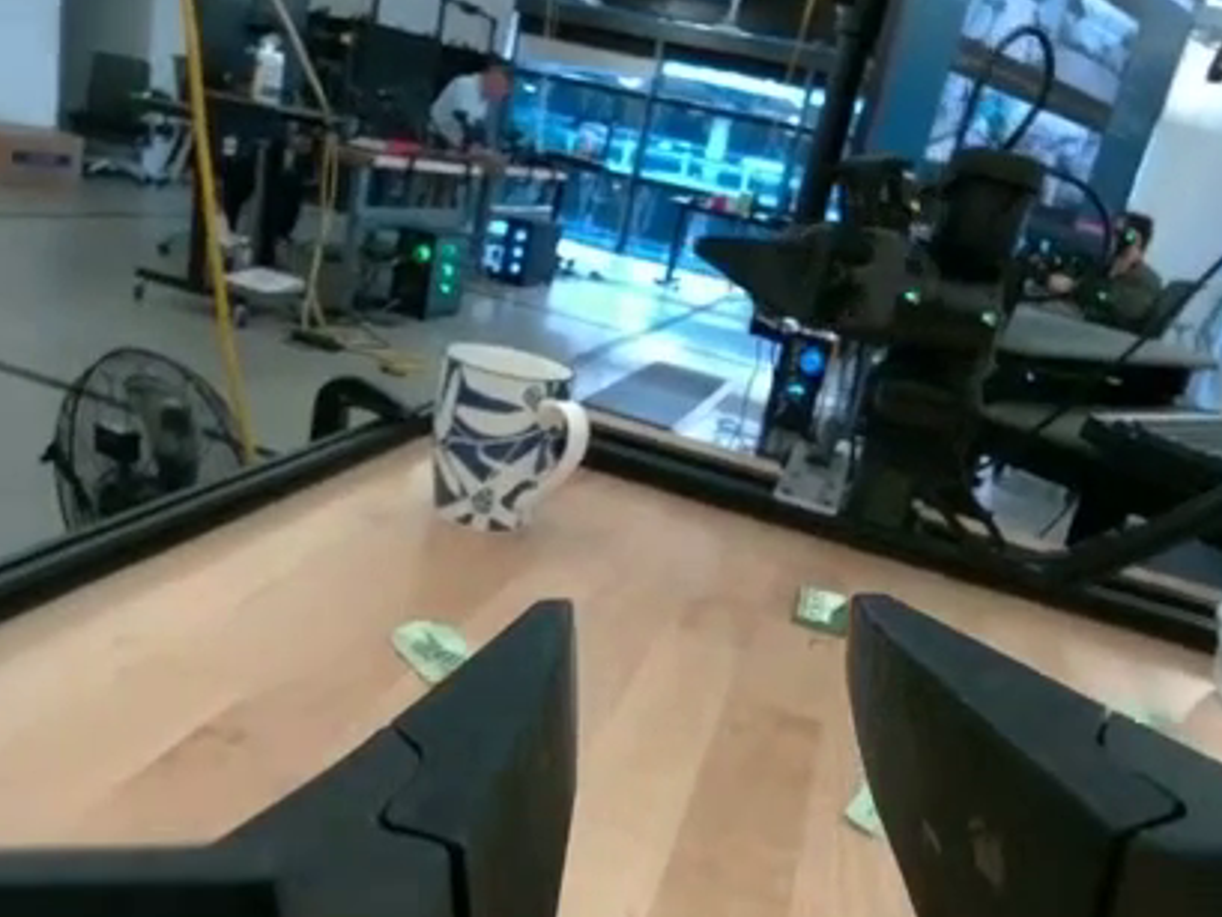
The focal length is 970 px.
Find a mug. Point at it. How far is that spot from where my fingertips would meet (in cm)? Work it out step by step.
Where the fingertips would meet: pixel (706, 628), depth: about 11.0 cm
Mug: pixel (512, 428), depth: about 60.0 cm
Ahead = object depth - fingertip depth = 60.0 - 11.0 = 49.0 cm
Right of the fingertips: about -7.5 cm
Down from the fingertips: about -3.8 cm
Straight-line distance = sqrt(ahead^2 + right^2 + down^2) = sqrt(49.0^2 + (-7.5)^2 + (-3.8)^2) = 49.7 cm
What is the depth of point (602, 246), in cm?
501.0
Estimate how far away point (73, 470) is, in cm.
192.2
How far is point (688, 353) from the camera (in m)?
4.237
